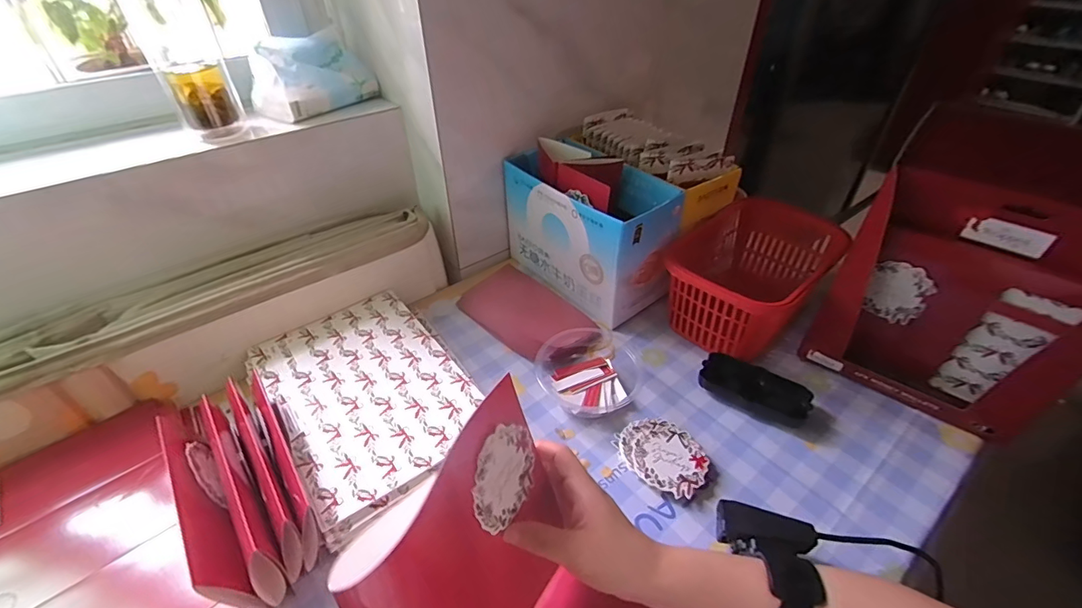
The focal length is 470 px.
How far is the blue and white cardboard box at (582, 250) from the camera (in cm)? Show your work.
Endpoints: (506, 217), (681, 217)
Physical size ≈ 23.9 cm
Apparent size = 681 − 506 = 175 px
Depth = focal length × physical size ÷ apparent size = 470 × 23.9 ÷ 175 = 64.2 cm
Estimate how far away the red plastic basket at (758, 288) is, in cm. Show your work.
Endpoints: (792, 205), (684, 338)
Physical size ≈ 21.9 cm
Apparent size = √((792 − 684)² + (338 − 205)²) = 171 px
Depth = focal length × physical size ÷ apparent size = 470 × 21.9 ÷ 171 = 60.2 cm
